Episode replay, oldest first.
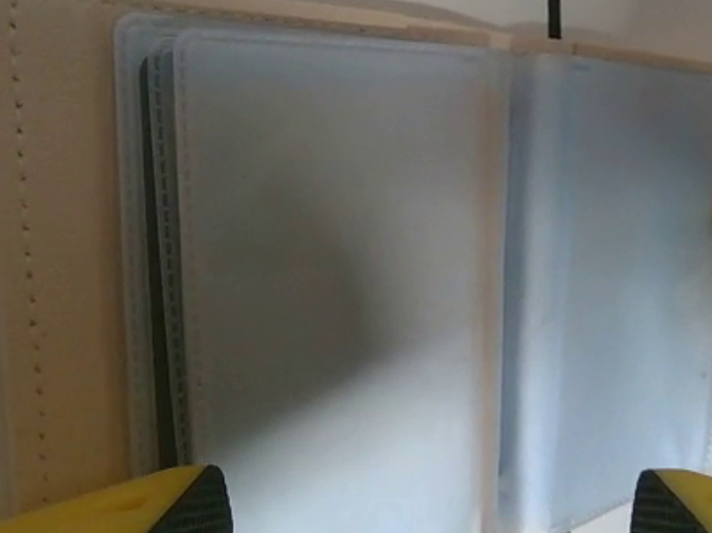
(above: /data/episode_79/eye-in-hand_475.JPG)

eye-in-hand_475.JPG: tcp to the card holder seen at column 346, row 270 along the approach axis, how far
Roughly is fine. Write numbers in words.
Three centimetres
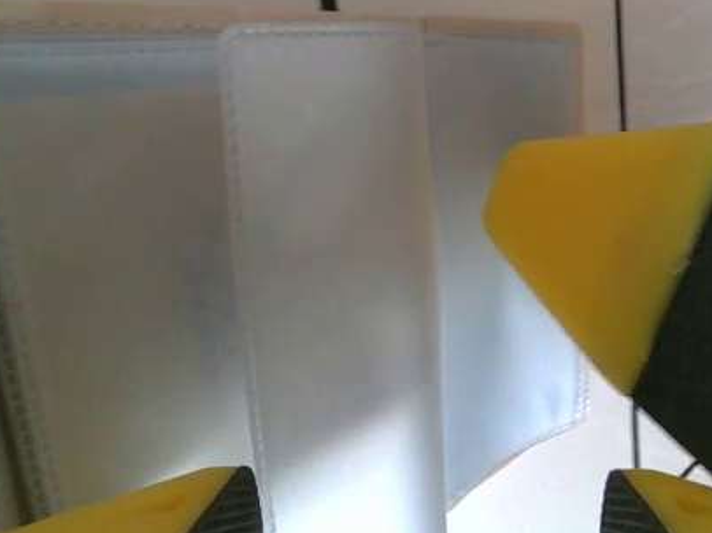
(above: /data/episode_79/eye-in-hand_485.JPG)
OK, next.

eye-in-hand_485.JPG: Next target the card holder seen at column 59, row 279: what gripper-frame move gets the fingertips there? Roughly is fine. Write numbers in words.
Five centimetres left, then three centimetres up, then one centimetre forward
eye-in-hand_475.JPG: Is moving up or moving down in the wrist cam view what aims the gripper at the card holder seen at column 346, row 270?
Up
